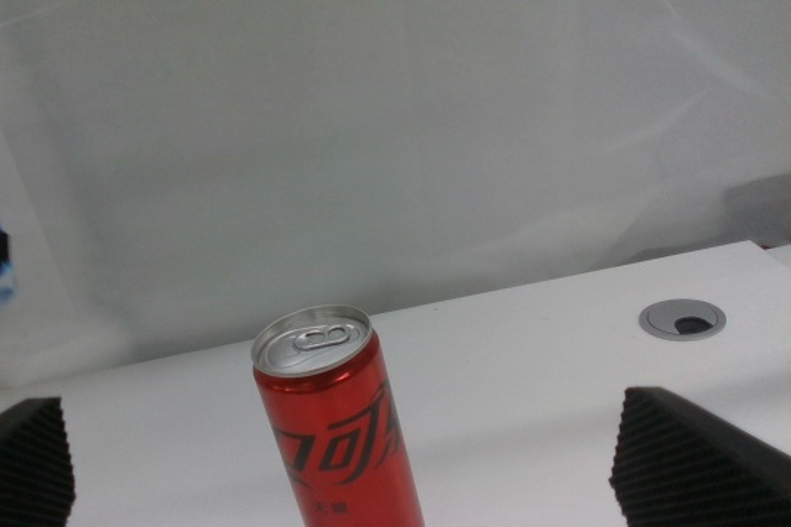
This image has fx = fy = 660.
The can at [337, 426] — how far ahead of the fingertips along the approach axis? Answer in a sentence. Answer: The forward distance from the fingertips along the gripper's pointing direction to the can at [337, 426] is 4.9 inches.
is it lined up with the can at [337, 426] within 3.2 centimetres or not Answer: No.
